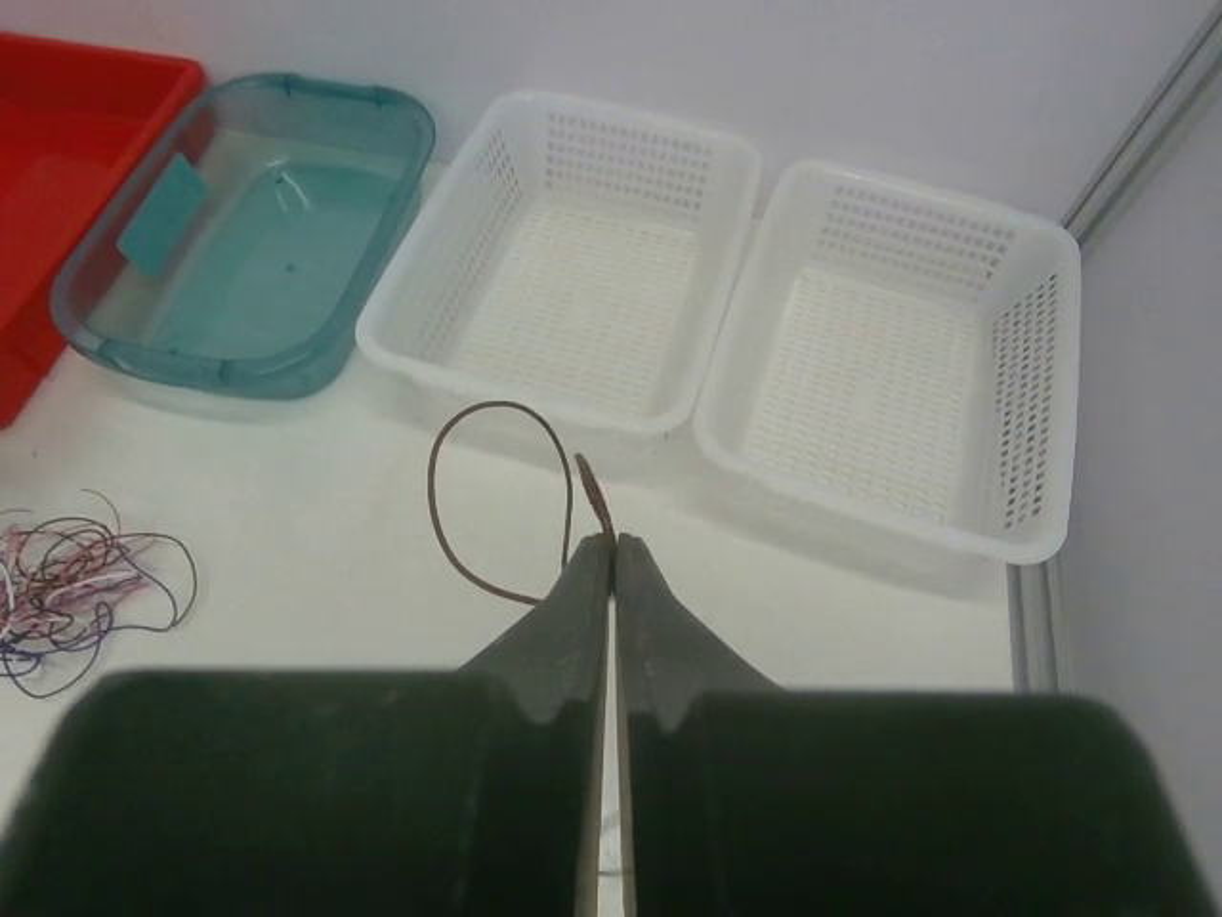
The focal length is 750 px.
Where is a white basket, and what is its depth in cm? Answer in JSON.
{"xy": [892, 381], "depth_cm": 70.6}
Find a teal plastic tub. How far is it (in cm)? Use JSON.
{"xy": [226, 272], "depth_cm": 72.9}
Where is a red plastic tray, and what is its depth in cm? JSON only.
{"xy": [86, 109], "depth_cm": 82.5}
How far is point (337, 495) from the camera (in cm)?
61.5
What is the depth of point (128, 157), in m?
0.691
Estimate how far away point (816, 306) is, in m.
0.746
